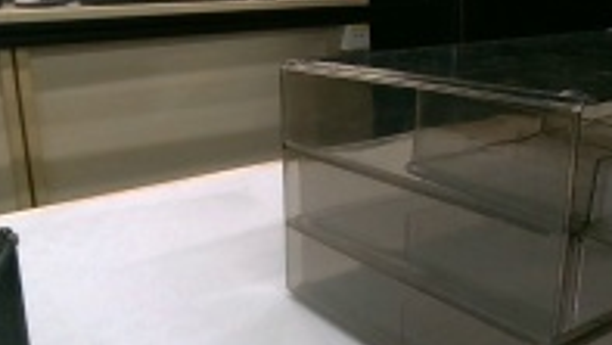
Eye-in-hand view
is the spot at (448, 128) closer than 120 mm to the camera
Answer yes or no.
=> No.
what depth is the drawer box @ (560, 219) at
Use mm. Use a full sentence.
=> The distance between the camera and the drawer box @ (560, 219) comes out to 190 mm.
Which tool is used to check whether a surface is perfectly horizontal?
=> A spirit level
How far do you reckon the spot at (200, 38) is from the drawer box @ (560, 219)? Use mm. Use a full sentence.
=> The estimated distance from the drawer box @ (560, 219) to the spot at (200, 38) is 1133 mm.
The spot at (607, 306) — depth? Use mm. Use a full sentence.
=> The depth of the spot at (607, 306) is 208 mm.
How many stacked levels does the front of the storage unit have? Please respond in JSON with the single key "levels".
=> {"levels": 3}
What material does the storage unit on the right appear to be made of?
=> Tinted transparent plastic
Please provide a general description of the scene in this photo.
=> A smoky, see-through storage unit stands on the right side of a white surface. Behind it are pale beige panels beneath a dark horizontal band, with a much darker area at the upper right. Part of a dark object is visible at the left edge of the photo.
